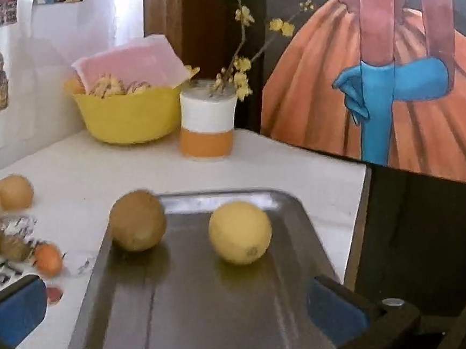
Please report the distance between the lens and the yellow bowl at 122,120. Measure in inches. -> roughly 23.5 in
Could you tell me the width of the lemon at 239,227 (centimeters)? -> roughly 5.5 cm
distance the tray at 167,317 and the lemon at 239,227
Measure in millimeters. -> roughly 98 mm
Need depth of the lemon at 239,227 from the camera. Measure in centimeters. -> roughly 34.4 cm
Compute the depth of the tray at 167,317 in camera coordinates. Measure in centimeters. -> roughly 30.8 cm
